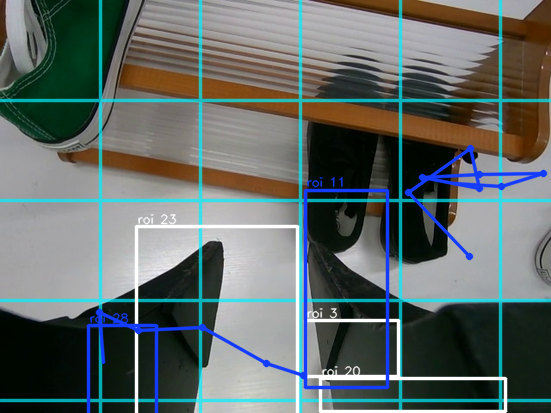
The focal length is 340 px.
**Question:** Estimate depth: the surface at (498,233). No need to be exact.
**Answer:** 18 in or so.

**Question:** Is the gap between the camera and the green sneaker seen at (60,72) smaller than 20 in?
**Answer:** Yes.

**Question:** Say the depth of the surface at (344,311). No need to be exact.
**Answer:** Looks like 3 in.

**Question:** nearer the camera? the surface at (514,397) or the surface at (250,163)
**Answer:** The surface at (514,397), by the look of it.

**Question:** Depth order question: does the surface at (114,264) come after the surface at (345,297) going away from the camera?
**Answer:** Yes.

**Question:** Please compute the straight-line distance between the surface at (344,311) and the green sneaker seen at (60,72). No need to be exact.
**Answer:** approx 10 in

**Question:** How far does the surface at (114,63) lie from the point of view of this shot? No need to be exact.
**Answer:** Maybe 11 in.

